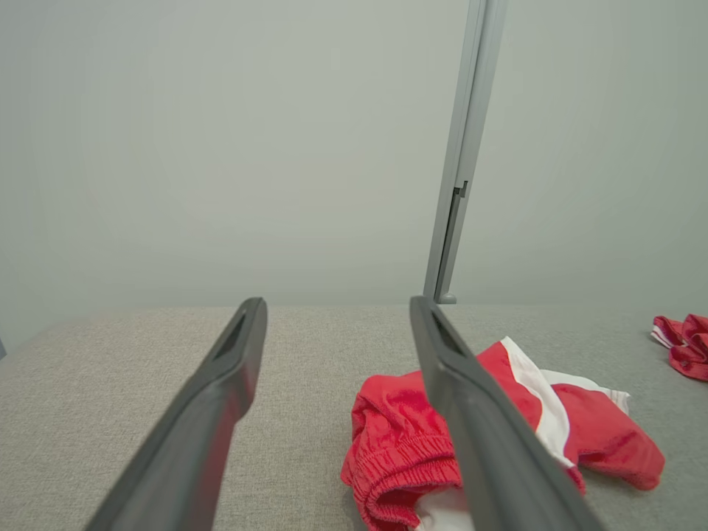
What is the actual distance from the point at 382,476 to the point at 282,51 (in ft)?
2.120

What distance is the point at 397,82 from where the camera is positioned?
2.150 ft

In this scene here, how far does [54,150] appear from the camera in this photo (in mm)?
614

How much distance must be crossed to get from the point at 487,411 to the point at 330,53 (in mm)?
681

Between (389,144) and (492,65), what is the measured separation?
0.231 metres

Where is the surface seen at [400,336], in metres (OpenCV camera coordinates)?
(0.055, 0.086, 0.432)

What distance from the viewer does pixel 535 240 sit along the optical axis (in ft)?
2.693

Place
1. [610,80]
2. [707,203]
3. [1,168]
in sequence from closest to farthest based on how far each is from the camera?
[1,168], [610,80], [707,203]

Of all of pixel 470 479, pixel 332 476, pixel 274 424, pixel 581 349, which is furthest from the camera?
pixel 581 349

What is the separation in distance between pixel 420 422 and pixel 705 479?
0.804 feet

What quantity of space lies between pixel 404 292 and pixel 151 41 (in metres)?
0.657

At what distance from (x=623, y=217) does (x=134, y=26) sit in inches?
40.35

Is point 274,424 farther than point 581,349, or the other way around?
point 581,349

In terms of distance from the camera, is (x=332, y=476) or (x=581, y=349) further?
(x=581, y=349)

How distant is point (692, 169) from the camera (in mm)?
791

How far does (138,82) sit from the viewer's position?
1.955ft

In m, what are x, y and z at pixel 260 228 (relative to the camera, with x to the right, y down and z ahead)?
(-0.186, -0.073, 0.720)

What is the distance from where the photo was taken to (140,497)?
0.051 meters

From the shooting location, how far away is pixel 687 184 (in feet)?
2.633

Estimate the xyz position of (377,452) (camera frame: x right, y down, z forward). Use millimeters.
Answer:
(14, 111, 208)

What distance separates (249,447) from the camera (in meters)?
0.269

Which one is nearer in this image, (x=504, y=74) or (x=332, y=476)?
(x=332, y=476)

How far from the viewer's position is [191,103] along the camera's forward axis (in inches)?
24.42
